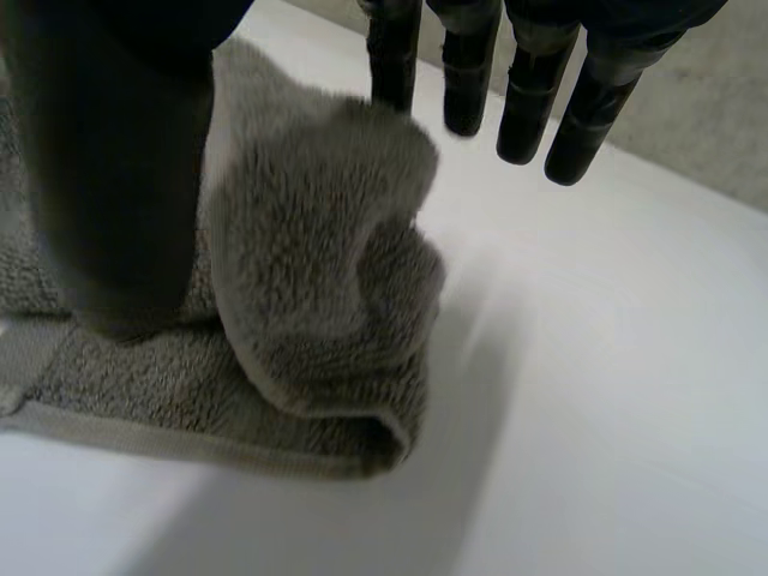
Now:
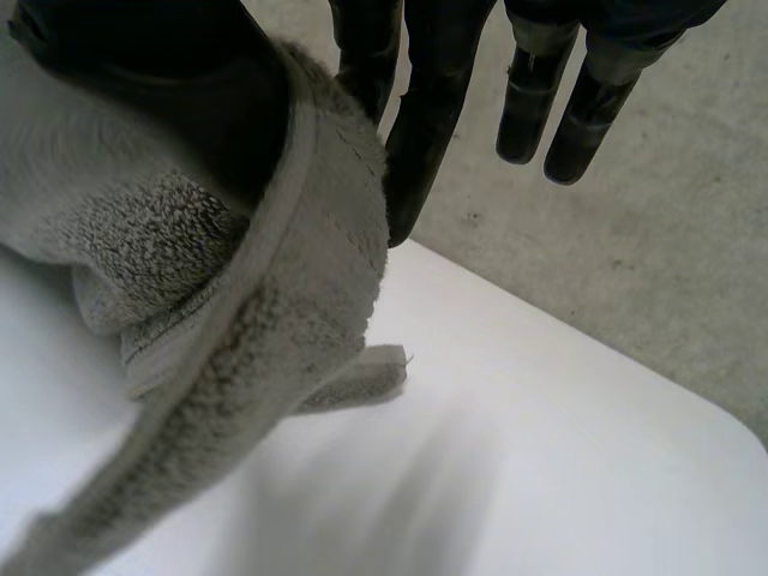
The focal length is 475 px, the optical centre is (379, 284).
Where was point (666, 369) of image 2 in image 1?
[728, 187]
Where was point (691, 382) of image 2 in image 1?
[754, 198]
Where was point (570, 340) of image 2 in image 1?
[628, 163]
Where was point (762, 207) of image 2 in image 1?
out of view
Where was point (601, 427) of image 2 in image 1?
[673, 236]
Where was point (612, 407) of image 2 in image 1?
[680, 220]
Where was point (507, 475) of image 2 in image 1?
[592, 276]
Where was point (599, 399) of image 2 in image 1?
[666, 213]
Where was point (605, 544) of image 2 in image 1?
[693, 329]
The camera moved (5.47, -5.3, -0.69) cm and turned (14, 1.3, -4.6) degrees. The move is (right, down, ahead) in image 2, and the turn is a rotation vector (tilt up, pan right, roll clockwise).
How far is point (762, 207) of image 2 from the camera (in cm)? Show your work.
In image 1: out of view, so can't triangulate
Depth ≈ 55.0 cm
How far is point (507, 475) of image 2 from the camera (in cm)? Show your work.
In image 1: (592, 276)
Lens distortion: small
Corrected for the turn = (592, 276) rotated by (-14, -1.3, 4.6) degrees = (581, 411)
Shift in x = 581 − 507 = 74 px
Pixels from centre = 581 − 379 = 202 px
Depth = (focal length × move right − pixels from centre × move ahead) ÷ shift = (475 × 5.47 − 202 × (-0.69)) ÷ 74 = (2598.25 − (-139.38)) ÷ 74 = 2737.63 ÷ 74 = 37.0 cm
